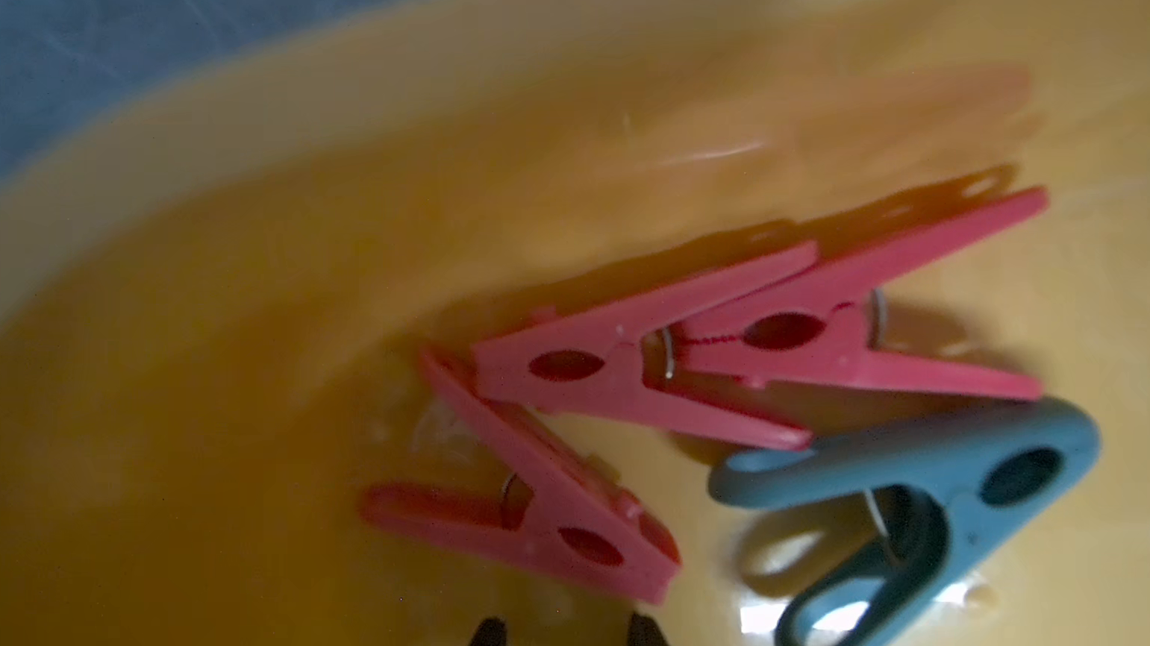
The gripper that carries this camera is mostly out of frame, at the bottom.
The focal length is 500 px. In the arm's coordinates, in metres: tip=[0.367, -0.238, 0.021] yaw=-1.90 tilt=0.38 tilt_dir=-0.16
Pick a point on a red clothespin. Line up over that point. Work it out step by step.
Red clothespin: pixel (580, 532)
Going straight down, the gripper lands at: (579, 607)
Gap right in the picture ≈ 0.000 m
Gap up in the picture ≈ 0.016 m
Picture right, in the arm's axes = (cos(yaw), sin(yaw)) = (cos(-1.90), sin(-1.90)) = (-0.323, -0.946)
Picture up, in the arm's axes = (-sin(yaw), cos(yaw)) = (0.946, -0.323)
Move = gap right · picture right + gap up · picture up = 0.000 · (-0.323, -0.946) + 0.016 · (0.946, -0.323) = (0.015, -0.005) m
New position = tip + move = (0.367, -0.238) + (0.015, -0.005) = (0.382, -0.243) m
Distance to move = √(0.015² + (-0.005)²) = 0.016 m
Lined up before the move (within 0.02 m)? 0.016 < 0.02, so yes
